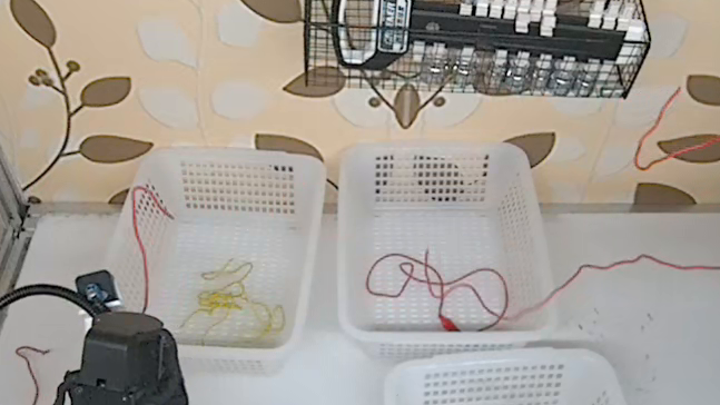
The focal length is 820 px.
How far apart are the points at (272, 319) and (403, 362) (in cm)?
23.1
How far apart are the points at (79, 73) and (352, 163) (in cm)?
38.3
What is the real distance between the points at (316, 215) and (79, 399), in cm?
50.6
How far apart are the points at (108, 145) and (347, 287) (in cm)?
43.3
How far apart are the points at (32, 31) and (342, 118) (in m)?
0.413
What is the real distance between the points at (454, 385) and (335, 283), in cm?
19.2
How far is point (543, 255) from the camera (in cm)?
102.6
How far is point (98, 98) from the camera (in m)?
1.107
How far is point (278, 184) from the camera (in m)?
1.168
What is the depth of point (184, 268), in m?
1.170
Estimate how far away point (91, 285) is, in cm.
71.9
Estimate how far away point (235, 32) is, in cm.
102.8
